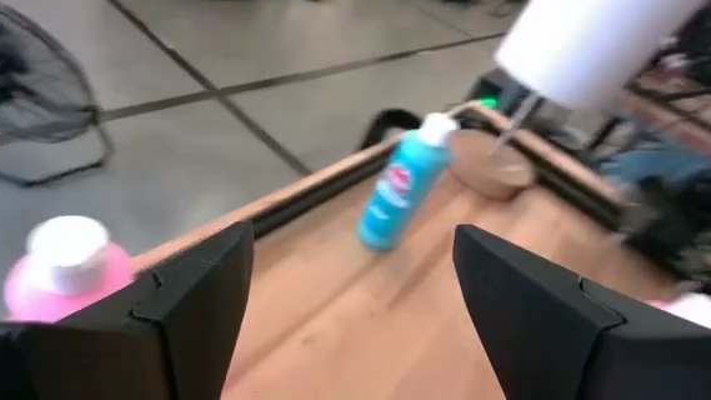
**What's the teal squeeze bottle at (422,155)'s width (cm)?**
4.7 cm.

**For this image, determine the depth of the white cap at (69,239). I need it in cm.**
17.0 cm.

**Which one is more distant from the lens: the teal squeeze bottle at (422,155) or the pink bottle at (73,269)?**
The teal squeeze bottle.

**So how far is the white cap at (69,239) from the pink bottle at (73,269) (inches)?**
0.5 in.

